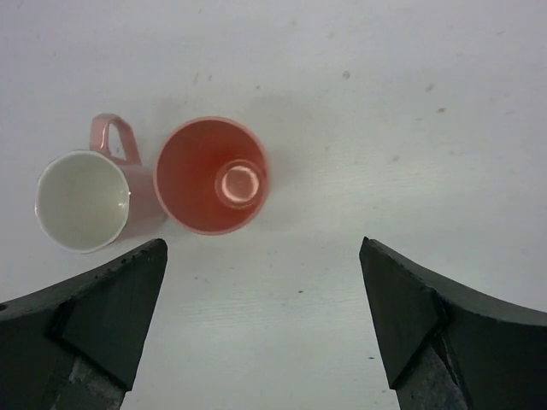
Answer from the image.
Estimate the camera's range to the surface at x=255, y=382. ~37.5 centimetres
What is the Euclidean distance between the pink mug at x=81, y=201 and the tumbler at x=211, y=175? ~12.5 centimetres
whether the pink mug at x=81, y=201 is farther from the viewer than the tumbler at x=211, y=175 No
how far between the surface at x=479, y=344 and the surface at x=482, y=338 ~0.2 centimetres
Is it the case that the surface at x=482, y=338 is closer to the camera than the surface at x=56, y=225? Yes
Less than 11 centimetres from the camera: is that where the surface at x=479, y=344 is? Yes
How far is the surface at x=79, y=29 from where the picture was taken? ~38.5 centimetres
So how far away from us is the surface at x=505, y=93 in this picture? ~35.5 centimetres
